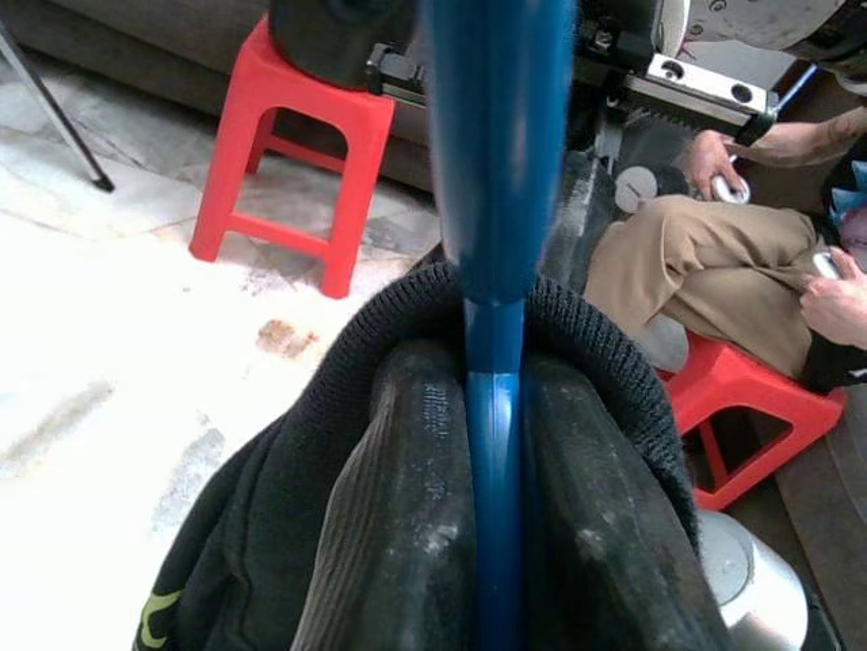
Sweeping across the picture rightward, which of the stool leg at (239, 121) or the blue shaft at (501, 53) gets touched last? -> the blue shaft
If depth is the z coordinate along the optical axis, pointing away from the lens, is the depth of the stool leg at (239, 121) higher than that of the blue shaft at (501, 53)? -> yes
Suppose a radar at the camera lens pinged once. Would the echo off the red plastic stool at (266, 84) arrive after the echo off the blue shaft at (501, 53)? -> yes
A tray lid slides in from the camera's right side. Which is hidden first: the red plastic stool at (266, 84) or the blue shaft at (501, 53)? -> the blue shaft
